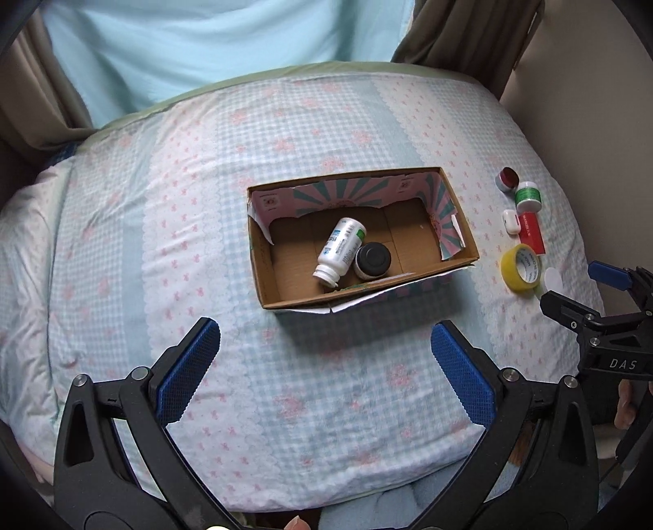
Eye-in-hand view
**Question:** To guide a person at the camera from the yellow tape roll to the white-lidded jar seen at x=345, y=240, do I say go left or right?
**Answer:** Left.

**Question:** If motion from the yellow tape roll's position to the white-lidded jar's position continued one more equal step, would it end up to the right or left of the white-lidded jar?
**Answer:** Left.

